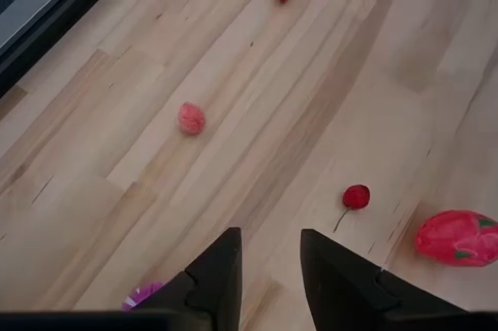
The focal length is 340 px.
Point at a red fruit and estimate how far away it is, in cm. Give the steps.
Pixel: (462, 238)
Edges: (465, 210), (465, 265)
Span in the image = 265 - 210 = 55 px
True span ≈ 4.4 cm
Distance from the camera = focal length × true span / span in the image = 340 × 4.4 / 55 = 27.2 cm
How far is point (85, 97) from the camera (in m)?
0.322
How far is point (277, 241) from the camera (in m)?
0.296
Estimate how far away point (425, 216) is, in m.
0.310
